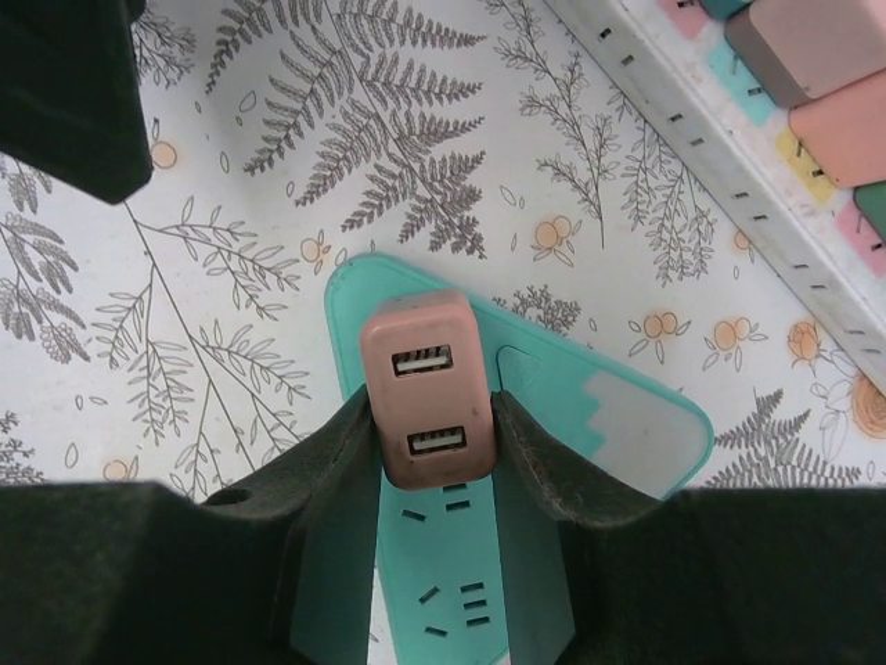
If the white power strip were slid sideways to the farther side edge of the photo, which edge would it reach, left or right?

Left

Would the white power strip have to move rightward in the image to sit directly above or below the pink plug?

No

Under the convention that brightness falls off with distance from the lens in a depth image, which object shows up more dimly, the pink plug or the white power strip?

The white power strip

